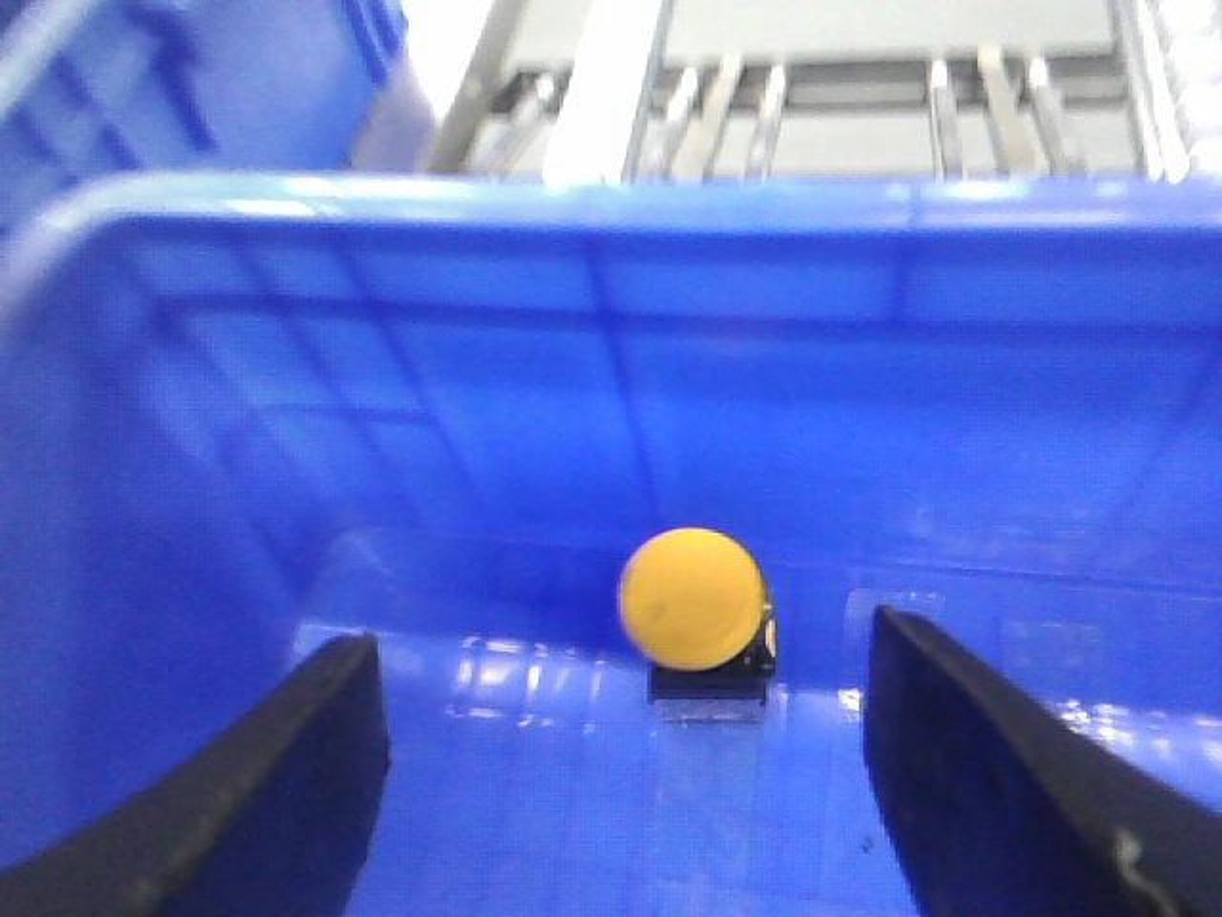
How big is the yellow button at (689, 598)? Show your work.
True span ≈ 3.8 cm
Endpoints: (640, 648), (741, 547)
Apparent span = √((741 − 640)² + (648 − 547)²) = 143 px
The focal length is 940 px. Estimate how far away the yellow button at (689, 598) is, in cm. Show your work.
Distance = focal length × true span ÷ apparent span = 940 × 3.8 ÷ 143 = 25.0 cm
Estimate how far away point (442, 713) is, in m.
0.322
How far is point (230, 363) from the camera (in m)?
0.282
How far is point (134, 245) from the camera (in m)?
0.245
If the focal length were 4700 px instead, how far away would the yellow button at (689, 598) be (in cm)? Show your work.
Distance = focal length × true span ÷ apparent span = 4700 × 3.8 ÷ 143 = 124.9 cm
